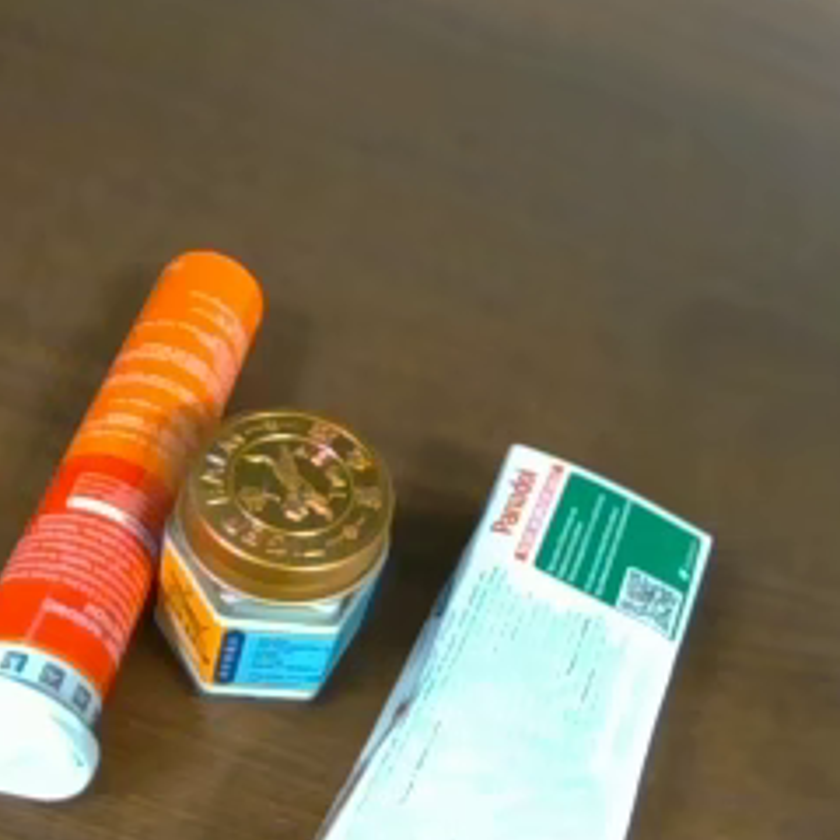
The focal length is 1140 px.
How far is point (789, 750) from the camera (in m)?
0.26
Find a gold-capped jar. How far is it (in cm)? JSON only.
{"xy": [278, 540], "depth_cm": 20.4}
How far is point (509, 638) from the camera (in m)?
0.23
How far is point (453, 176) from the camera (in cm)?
37.6
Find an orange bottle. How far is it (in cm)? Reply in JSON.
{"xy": [5, 708], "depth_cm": 19.7}
